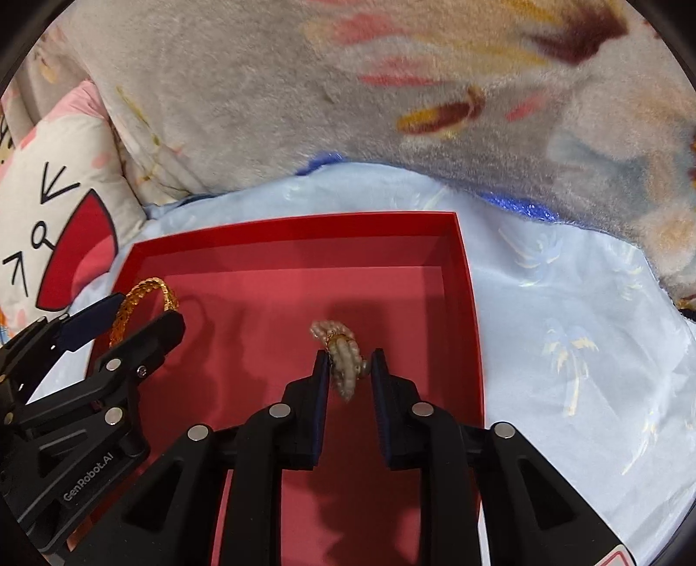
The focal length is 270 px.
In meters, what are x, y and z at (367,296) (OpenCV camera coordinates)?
(0.011, 0.002, 0.167)

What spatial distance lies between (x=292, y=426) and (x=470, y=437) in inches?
2.11

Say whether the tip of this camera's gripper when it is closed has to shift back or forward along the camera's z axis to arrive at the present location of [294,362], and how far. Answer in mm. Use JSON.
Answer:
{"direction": "forward", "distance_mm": 25}

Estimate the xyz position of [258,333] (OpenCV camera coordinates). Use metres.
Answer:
(-0.059, 0.026, 0.167)

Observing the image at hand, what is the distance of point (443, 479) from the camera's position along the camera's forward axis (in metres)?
0.048

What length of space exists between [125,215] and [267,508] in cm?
40.4

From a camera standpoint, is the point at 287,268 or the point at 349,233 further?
the point at 287,268

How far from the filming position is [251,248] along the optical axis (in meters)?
0.169

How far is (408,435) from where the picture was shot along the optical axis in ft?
0.225

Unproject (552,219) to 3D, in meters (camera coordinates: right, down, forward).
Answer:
(0.126, -0.046, 0.128)

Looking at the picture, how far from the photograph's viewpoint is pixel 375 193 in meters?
0.170

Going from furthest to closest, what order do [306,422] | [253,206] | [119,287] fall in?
[253,206] > [119,287] > [306,422]

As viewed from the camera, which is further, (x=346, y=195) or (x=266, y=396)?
(x=346, y=195)

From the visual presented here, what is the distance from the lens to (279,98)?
147 mm

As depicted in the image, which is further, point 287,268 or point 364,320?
point 287,268

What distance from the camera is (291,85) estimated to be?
0.134m

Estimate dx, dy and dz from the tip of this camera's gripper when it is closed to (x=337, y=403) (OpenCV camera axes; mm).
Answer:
(-8, 24, 10)

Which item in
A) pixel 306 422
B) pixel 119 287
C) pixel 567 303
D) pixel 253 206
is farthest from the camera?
pixel 253 206

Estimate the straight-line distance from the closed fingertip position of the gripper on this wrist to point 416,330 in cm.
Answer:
4.7

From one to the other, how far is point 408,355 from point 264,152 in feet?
0.649

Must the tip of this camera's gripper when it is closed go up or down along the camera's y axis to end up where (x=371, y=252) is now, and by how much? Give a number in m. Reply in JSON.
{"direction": "up", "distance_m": 0.062}

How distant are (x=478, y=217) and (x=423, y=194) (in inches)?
1.47

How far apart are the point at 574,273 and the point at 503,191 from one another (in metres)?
0.071

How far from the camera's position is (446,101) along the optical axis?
0.363 ft

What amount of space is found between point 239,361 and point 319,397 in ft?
0.319

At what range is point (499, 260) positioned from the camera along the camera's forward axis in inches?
5.97

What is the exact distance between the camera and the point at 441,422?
68 millimetres
